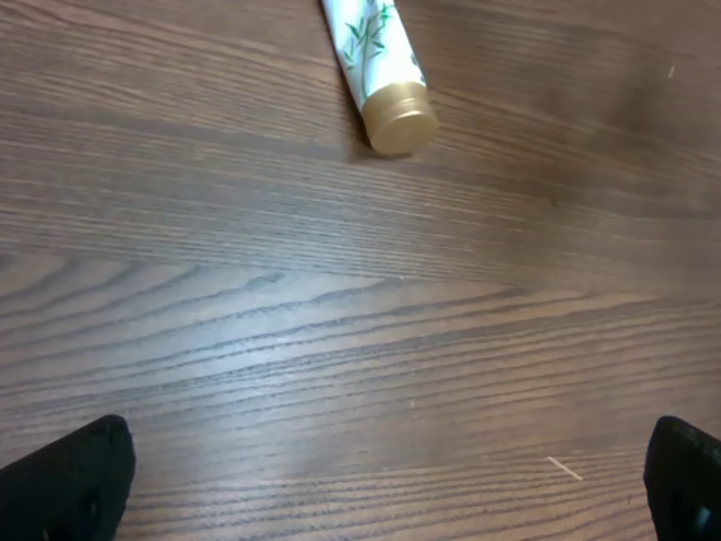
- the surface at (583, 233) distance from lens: 40.0 cm
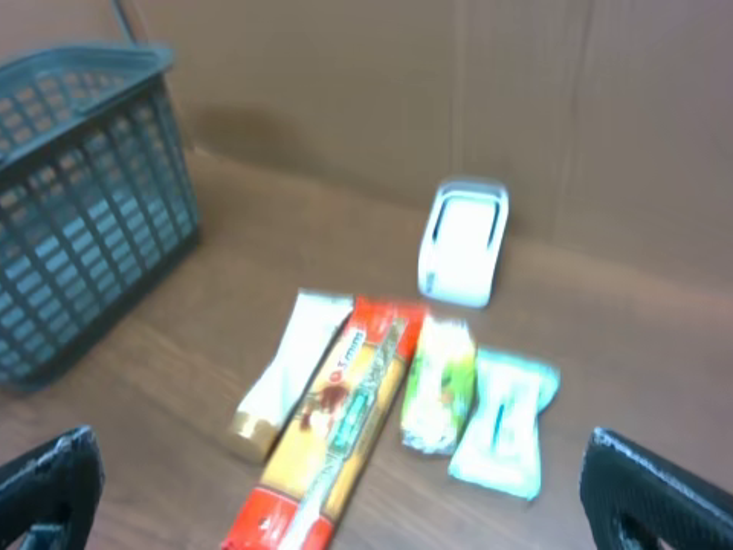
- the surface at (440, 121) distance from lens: 67.0 cm
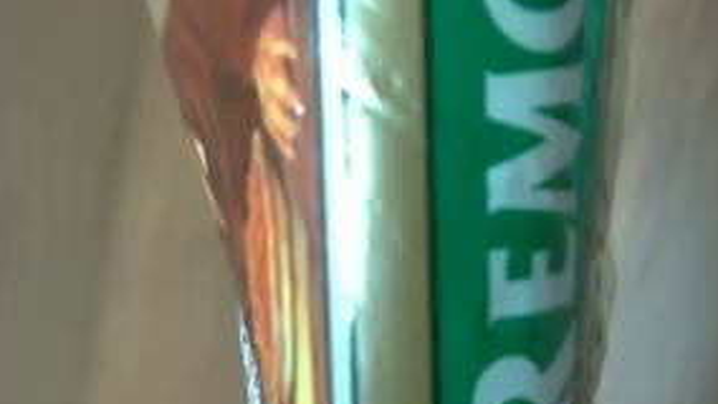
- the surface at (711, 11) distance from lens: 24.4 cm
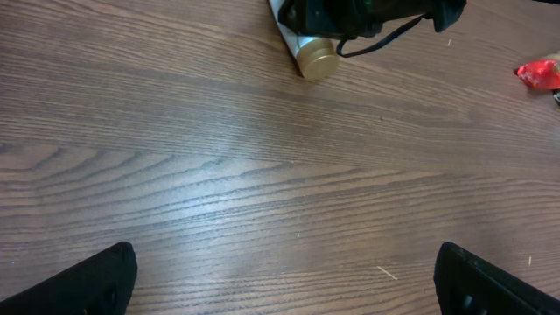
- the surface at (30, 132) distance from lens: 24.2 cm
